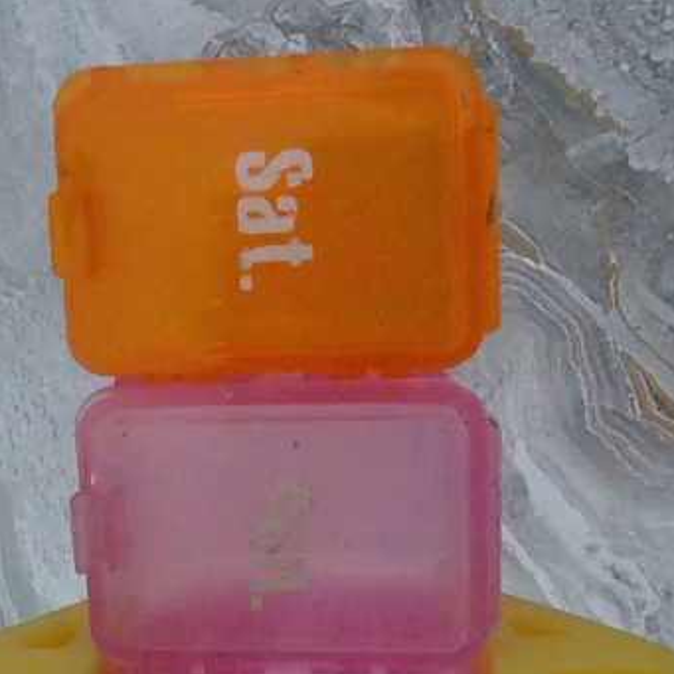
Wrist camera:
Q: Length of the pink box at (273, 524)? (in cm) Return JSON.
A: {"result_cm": 4.0}
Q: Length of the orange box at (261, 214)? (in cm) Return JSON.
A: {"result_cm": 4.0}
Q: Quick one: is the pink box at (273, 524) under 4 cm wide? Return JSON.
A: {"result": true}
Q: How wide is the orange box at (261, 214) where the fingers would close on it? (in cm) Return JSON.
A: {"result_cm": 2.8}
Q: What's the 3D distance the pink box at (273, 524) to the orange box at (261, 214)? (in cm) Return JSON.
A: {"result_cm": 2.9}
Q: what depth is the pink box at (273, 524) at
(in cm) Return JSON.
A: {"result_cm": 7.2}
